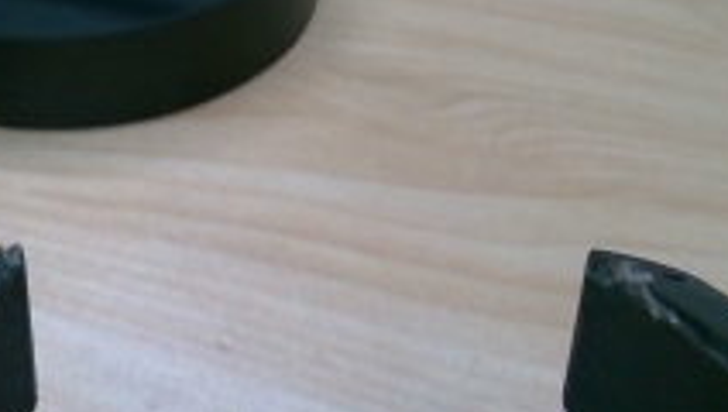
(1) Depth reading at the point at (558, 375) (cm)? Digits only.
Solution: 16.2
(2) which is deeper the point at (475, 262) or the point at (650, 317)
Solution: point at (475, 262)
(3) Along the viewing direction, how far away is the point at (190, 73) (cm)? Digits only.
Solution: 20.0
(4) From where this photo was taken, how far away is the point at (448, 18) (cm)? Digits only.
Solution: 25.0
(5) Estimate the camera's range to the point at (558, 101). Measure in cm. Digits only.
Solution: 22.6
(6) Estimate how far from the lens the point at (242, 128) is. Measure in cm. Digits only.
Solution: 20.4
